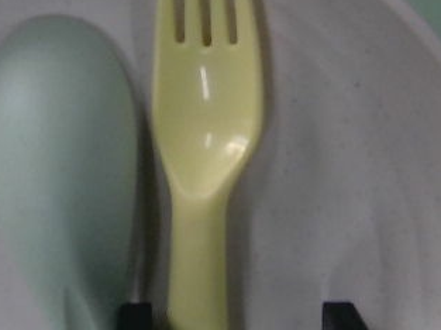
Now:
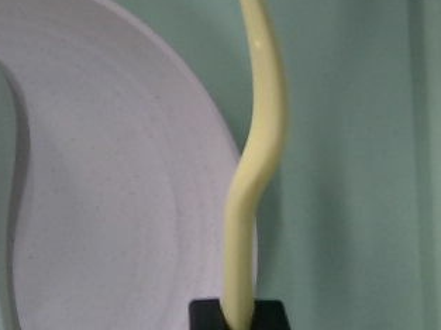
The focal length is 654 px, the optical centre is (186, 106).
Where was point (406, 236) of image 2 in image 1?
out of view
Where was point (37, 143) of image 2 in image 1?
[163, 155]
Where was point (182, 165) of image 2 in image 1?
[393, 192]
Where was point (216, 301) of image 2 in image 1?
on the gripper
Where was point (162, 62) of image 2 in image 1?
[385, 28]
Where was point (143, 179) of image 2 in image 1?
[327, 212]
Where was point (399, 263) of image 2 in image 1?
out of view
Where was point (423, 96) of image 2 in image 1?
out of view
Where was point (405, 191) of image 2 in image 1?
out of view
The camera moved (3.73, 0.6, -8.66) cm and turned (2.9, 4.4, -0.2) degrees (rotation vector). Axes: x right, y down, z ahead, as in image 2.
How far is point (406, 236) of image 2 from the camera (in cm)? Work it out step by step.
In image 1: out of view, so can't triangulate
Estimated depth ≈ 24.8 cm
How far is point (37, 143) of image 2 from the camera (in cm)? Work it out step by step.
In image 1: (163, 155)
Lens distortion: small
Corrected for the turn = (163, 155) rotated by (-2.9, -4.4, 0.2) degrees = (112, 189)
Disparity in x = 112 − 37 = 75 px
Pixels from centre = 112 − 186 = -74 px
Depth = (focal length × move right − pixels from centre × move ahead) ÷ disparity = (654 × 3.73 − (-74) × (-8.66)) ÷ 75 = (2439.42 − 640.84) ÷ 75 = 1798.58 ÷ 75 = 24.0 cm
